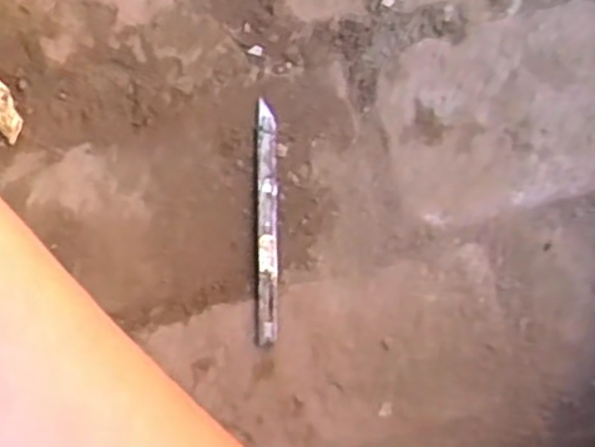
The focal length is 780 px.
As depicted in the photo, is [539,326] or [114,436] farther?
[539,326]

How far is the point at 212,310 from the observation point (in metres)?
0.464

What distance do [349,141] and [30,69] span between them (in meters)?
0.185

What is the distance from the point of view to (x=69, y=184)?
44.5cm

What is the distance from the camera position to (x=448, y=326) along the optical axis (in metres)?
0.480

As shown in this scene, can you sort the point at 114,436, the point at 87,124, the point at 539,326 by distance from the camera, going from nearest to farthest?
the point at 114,436 → the point at 87,124 → the point at 539,326

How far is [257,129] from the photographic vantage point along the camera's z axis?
450mm

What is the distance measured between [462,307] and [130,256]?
201mm

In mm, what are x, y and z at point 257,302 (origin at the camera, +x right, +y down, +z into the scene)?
(-24, 47, 462)

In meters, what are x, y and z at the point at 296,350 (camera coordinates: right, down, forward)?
(-0.001, 0.076, 0.471)

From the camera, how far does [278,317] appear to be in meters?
0.466

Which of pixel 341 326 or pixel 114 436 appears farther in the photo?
pixel 341 326

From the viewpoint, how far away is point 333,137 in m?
0.456

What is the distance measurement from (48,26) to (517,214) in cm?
29.3

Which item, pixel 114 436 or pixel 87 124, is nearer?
pixel 114 436

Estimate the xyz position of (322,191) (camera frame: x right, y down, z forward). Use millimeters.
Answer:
(15, -19, 461)

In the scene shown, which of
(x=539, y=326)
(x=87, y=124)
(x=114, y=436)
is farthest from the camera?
(x=539, y=326)

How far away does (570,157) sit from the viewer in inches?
18.69

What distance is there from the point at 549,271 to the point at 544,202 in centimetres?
4.4

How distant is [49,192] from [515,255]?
281mm

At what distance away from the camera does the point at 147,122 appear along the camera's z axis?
445mm

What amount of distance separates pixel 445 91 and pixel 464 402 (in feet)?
0.623

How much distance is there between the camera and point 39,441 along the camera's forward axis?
168 mm
